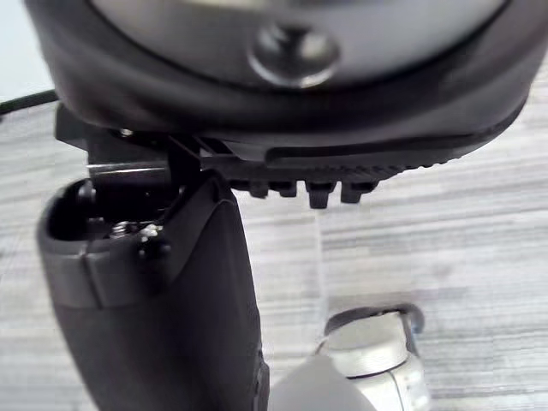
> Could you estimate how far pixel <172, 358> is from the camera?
about 2.1 inches
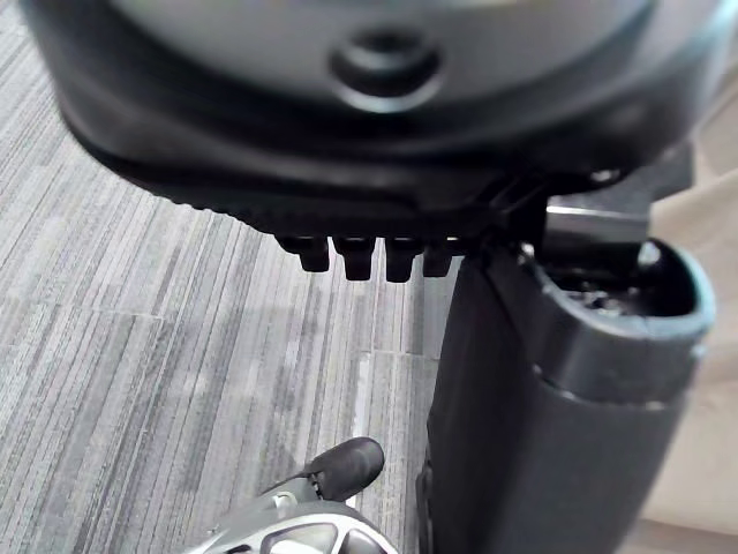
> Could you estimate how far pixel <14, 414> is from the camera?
about 19.4 inches
